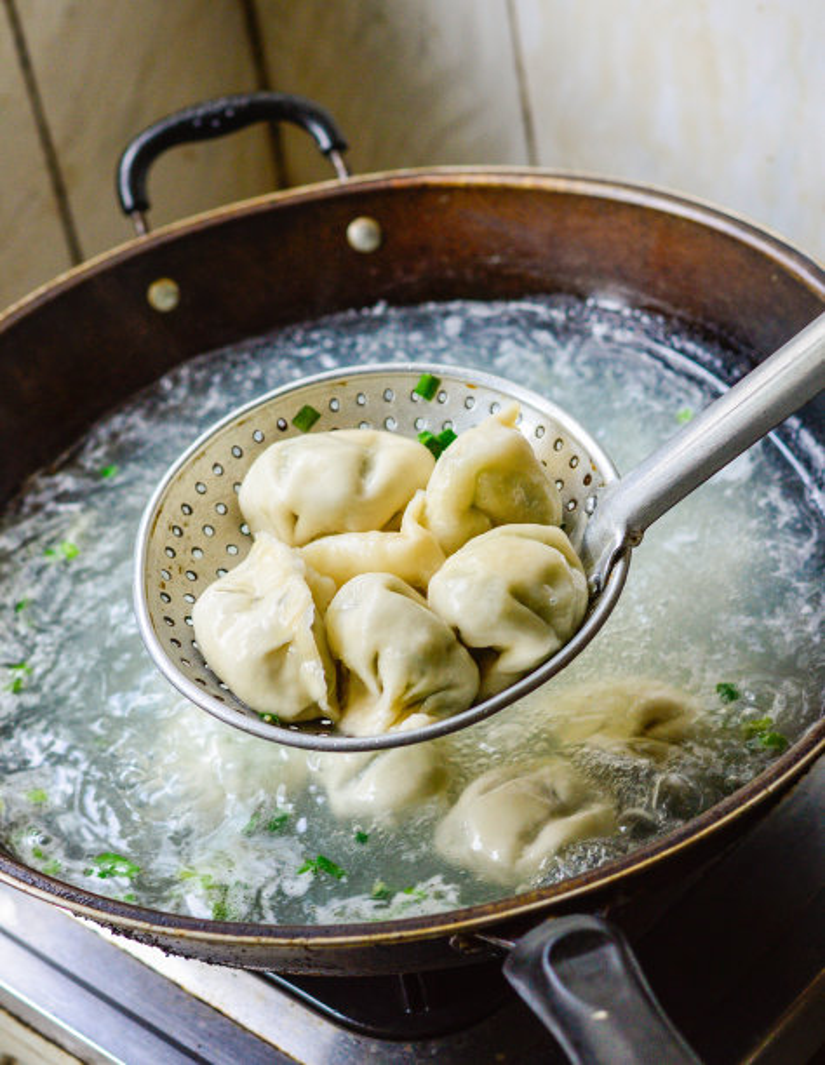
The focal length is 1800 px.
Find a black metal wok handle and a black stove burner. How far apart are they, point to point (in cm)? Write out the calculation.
Black metal wok handle: pixel (218, 127), depth ≈ 64.6 cm
Black stove burner: pixel (404, 999), depth ≈ 47.4 cm
Offset across the image ≈ 27.6 cm
Depth offset = 64.6 − 47.4 = 17.2 cm
Total distance = √(offset across the image² + depth offset²) = √(27.6² + 17.2²) = 32.5 cm
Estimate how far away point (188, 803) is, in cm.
51.2
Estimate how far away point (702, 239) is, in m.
0.60
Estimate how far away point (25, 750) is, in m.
0.54
